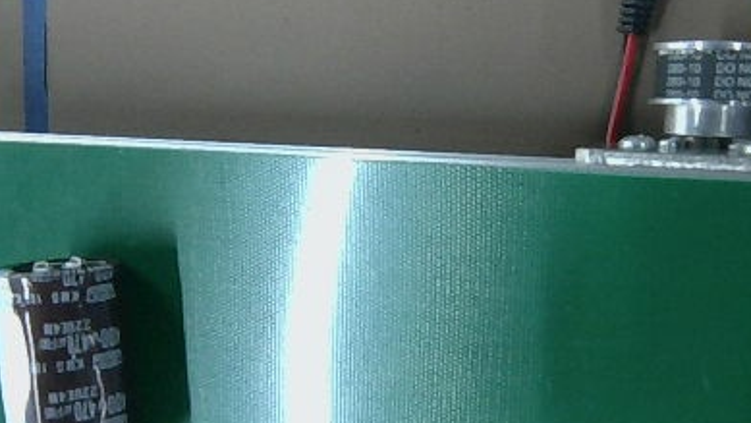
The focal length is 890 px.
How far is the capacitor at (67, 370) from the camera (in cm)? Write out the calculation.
Actual size ≈ 2.8 cm
Endpoints: (1, 378), (122, 364)
Size in the image = √((122 − 1)² + (378 − 364)²) = 122 px
Distance from the camera = focal length × actual size ÷ size in the image = 890 × 2.8 ÷ 122 = 20.4 cm
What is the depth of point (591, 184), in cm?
19.0
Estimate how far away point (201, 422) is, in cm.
23.1
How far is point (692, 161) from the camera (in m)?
0.183
